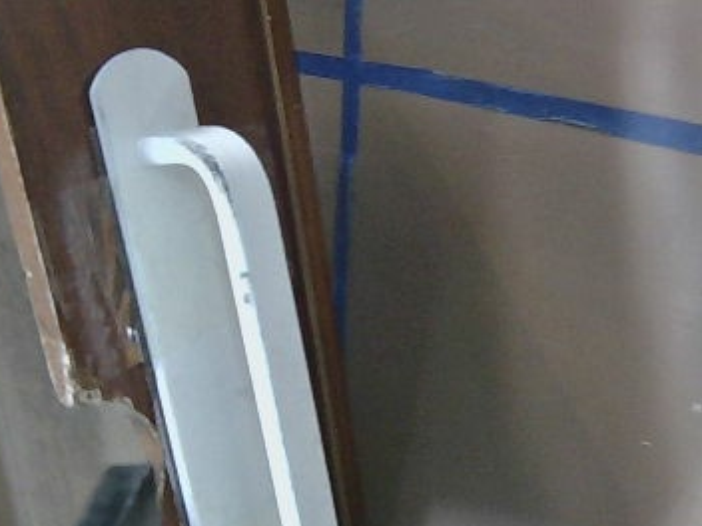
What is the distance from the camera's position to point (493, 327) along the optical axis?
37.3 centimetres

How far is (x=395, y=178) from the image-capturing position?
0.384 metres

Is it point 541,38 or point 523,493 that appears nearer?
point 541,38

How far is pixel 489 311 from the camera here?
0.372m

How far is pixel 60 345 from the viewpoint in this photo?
22.0 centimetres

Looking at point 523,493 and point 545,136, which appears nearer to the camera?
point 545,136

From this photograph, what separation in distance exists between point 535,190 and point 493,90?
40 mm

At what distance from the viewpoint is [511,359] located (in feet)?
1.220

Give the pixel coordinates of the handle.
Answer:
(244,373)

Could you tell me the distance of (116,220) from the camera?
228 millimetres

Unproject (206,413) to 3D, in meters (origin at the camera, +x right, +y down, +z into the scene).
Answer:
(-0.037, 0.039, 0.243)

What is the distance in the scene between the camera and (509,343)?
370 mm

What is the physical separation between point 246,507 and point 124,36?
126 mm

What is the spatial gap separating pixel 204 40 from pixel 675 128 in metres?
0.152

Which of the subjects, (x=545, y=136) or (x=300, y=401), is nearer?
(x=300, y=401)

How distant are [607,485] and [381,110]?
172 millimetres

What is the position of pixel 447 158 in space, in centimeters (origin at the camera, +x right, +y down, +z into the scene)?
(3.8, -4.1, 36.4)

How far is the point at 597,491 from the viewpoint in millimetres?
362
